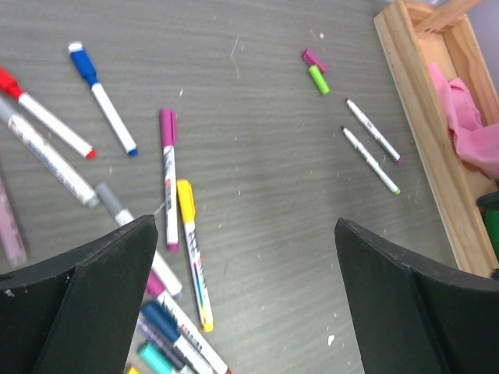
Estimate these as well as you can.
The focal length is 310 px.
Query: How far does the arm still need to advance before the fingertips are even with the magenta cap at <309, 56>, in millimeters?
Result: roughly 330 mm
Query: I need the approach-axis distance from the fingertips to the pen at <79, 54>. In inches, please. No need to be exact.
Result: roughly 7 in
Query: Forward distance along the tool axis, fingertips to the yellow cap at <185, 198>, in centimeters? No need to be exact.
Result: roughly 10 cm
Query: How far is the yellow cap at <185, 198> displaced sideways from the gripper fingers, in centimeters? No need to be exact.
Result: left: 6 cm
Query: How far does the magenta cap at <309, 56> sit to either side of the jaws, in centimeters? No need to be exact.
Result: right: 8 cm
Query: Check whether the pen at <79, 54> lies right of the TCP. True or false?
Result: false
